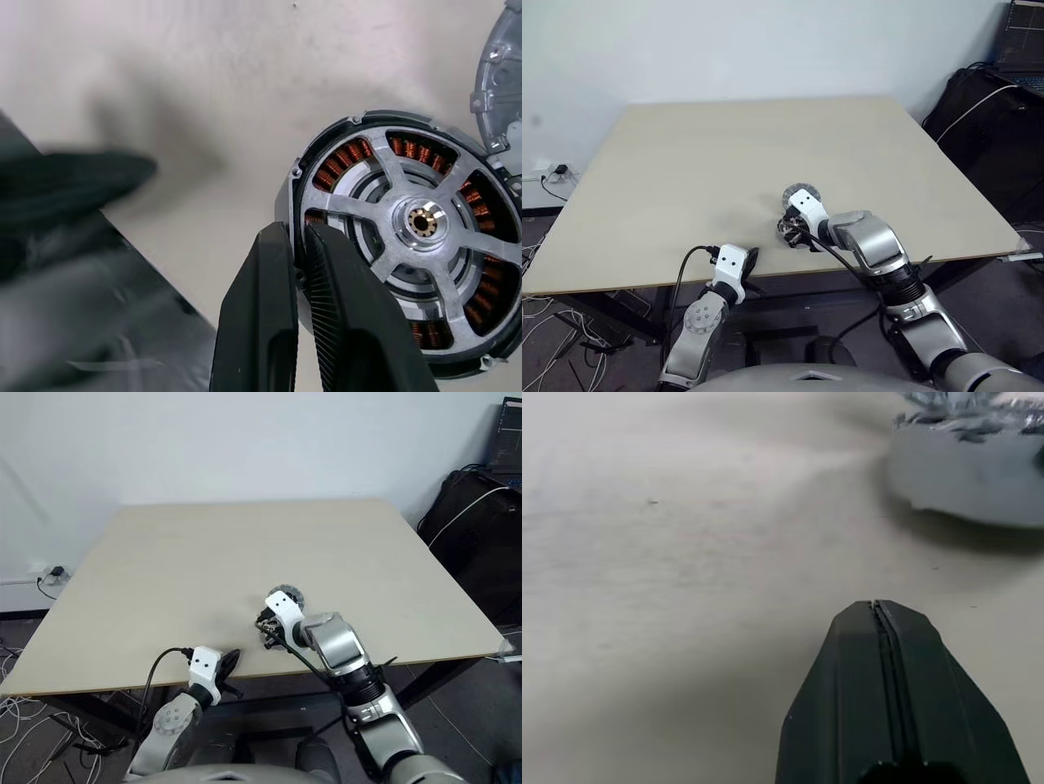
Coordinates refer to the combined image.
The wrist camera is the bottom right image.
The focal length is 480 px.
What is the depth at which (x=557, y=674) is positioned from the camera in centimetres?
12.0

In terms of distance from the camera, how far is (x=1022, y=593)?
0.138 meters

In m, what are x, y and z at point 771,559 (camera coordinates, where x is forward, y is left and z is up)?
(0.147, 0.003, 0.009)

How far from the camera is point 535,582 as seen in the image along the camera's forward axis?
0.138 m

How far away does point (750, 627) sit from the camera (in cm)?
12.9

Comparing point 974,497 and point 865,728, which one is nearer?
point 865,728

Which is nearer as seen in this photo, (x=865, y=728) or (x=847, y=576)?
(x=865, y=728)

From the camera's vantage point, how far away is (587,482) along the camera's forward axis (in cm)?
16.6

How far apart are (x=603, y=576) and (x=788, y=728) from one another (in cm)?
9.1

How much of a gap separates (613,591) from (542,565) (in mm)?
23

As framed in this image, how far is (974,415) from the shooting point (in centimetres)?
14.6

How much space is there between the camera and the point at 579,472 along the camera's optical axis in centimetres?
16.9

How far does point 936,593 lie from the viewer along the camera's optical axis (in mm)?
138

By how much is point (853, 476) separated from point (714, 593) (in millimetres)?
70

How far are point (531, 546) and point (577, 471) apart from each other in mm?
35

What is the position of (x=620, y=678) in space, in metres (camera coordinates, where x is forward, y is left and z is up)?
(0.119, 0.038, -0.021)
